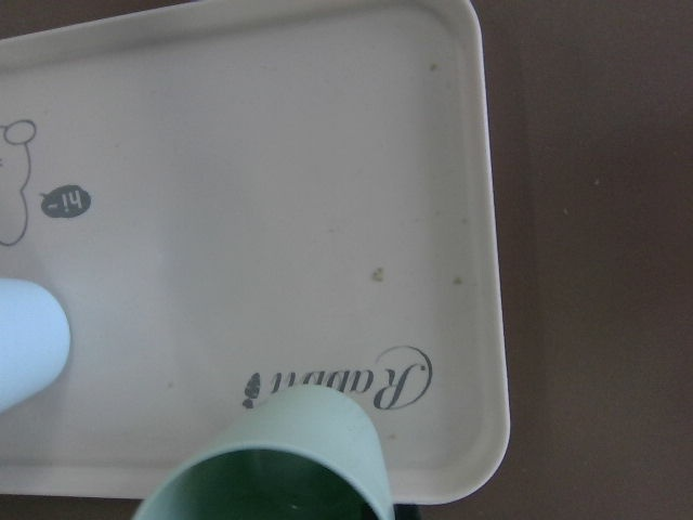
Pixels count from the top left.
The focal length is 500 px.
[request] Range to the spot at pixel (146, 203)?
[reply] ~24.1 centimetres
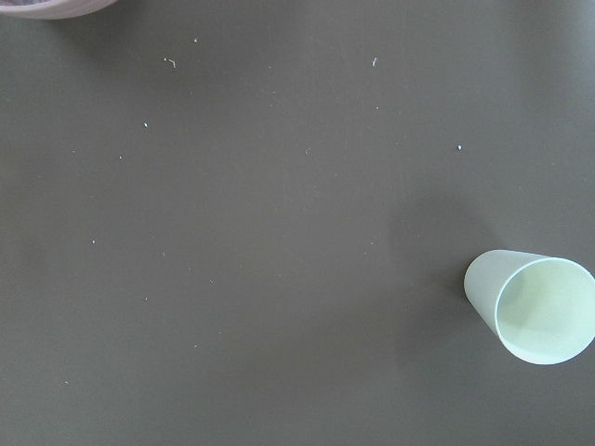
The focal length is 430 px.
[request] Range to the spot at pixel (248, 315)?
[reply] ~38.2 centimetres
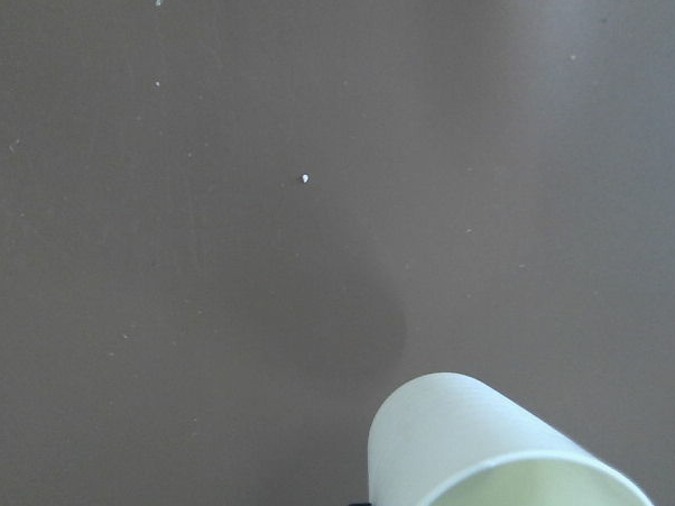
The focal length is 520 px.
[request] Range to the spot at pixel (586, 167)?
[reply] ~25.5 centimetres
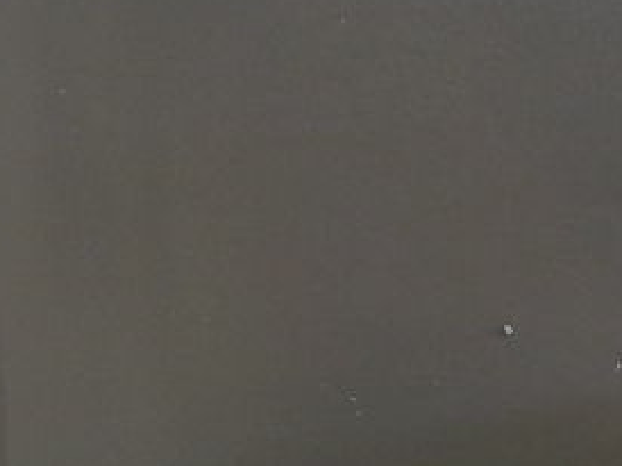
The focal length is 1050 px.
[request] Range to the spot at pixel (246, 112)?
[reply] ~31.8 centimetres
